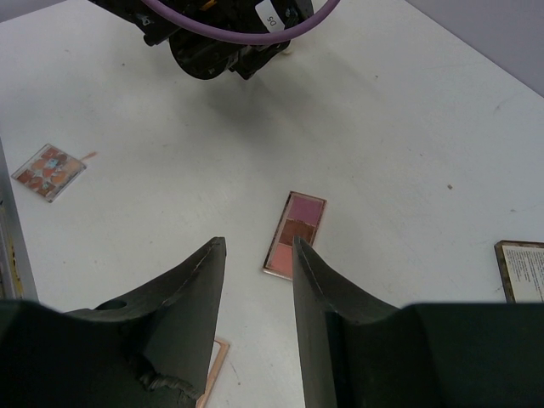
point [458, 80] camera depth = 49.3 centimeters
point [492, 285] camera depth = 34.8 centimeters
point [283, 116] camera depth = 47.4 centimeters
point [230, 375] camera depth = 32.0 centimeters
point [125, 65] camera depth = 54.6 centimeters
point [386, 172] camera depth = 42.2 centimeters
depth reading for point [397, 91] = 48.8 centimeters
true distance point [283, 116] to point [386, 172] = 16.3 centimeters
